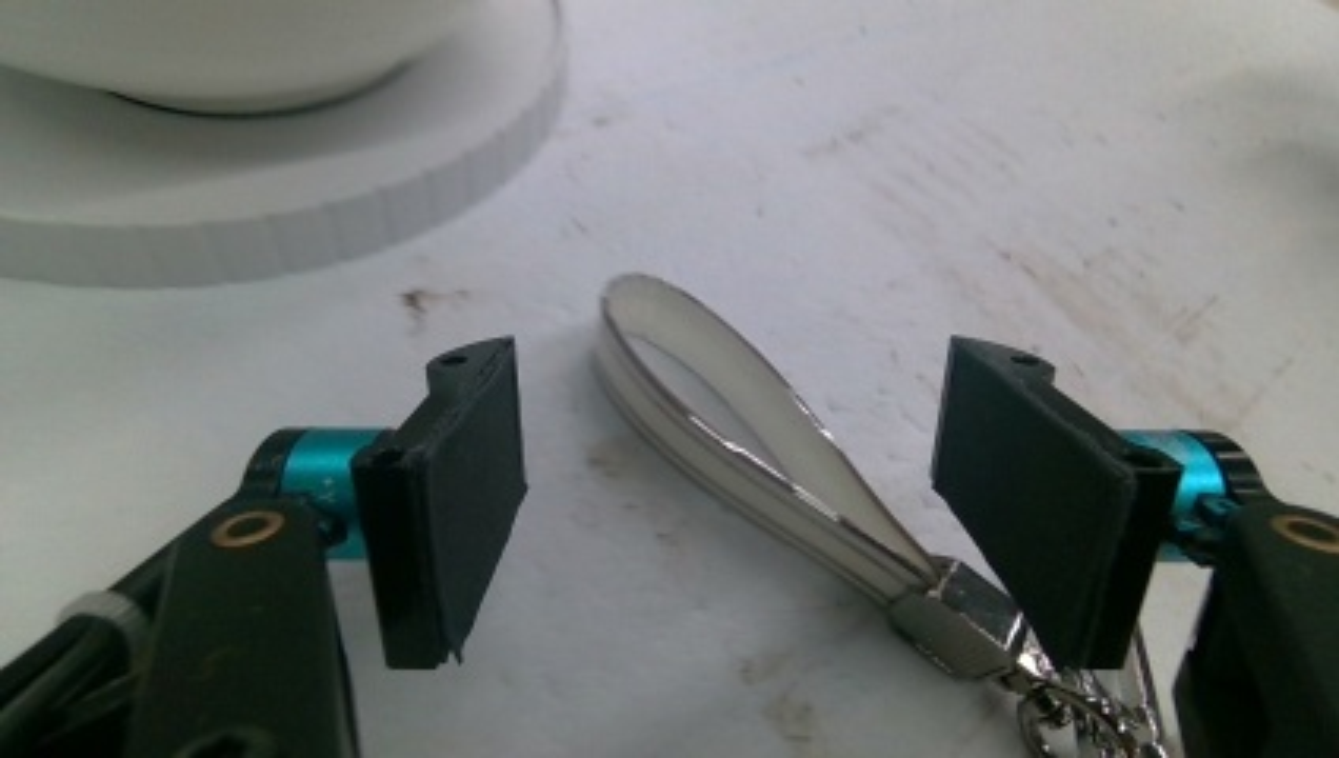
If this photo were printed and then turned round through a half circle, which side would the white bowl seen at (206, 55) be on, right or left?
right
If the left half of the photo were blacked out, could you still see the part of the white bowl seen at (206, 55)?
no
